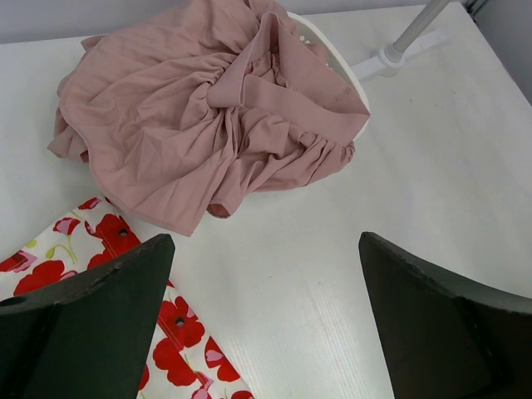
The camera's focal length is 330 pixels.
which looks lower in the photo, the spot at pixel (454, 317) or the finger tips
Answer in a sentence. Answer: The spot at pixel (454, 317) is lower in the photo.
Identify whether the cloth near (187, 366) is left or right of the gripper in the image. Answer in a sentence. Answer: To line up with the cloth near (187, 366), the gripper must shift left.
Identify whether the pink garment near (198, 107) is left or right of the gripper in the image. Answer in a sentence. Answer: To line up with the pink garment near (198, 107), the gripper must shift left.
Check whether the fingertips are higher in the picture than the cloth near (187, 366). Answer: Yes.
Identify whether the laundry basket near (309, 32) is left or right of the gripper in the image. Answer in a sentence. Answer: To line up with the laundry basket near (309, 32), the gripper must shift right.
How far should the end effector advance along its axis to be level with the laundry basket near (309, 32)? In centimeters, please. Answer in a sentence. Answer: Along the gripper's pointing direction, the laundry basket near (309, 32) lies ahead of the fingertips by 42.4 centimeters.
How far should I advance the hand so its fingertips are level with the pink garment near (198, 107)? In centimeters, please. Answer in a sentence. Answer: Measured along the approach axis, the fingertips are short of the pink garment near (198, 107) by 22.7 centimeters.
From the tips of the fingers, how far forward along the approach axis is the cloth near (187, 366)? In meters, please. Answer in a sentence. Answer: The approach-axis offset between the TCP and the cloth near (187, 366) is 0.005 meters.
